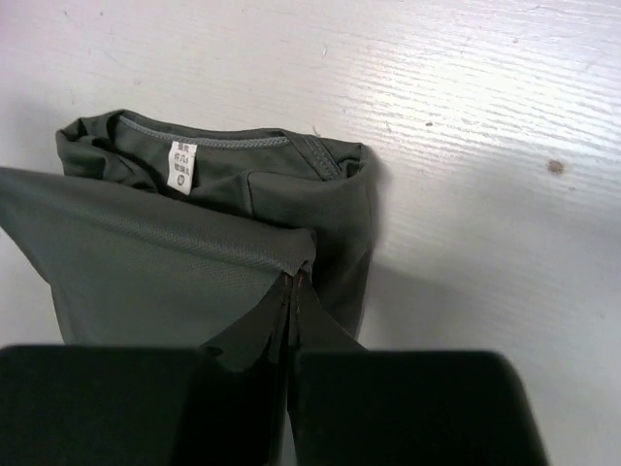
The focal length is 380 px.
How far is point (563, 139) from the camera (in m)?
0.154
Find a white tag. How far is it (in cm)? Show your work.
Pixel: (181, 154)
Endpoints: (177, 189), (183, 143)
Span in the image = sqrt((183 - 177)^2 + (189 - 143)^2) = 46 px
True span ≈ 2.9 cm
Depth = focal length * true span / span in the image = 380 * 2.9 / 46 = 24.0 cm
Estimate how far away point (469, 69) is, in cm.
16.4
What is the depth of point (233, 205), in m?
0.222
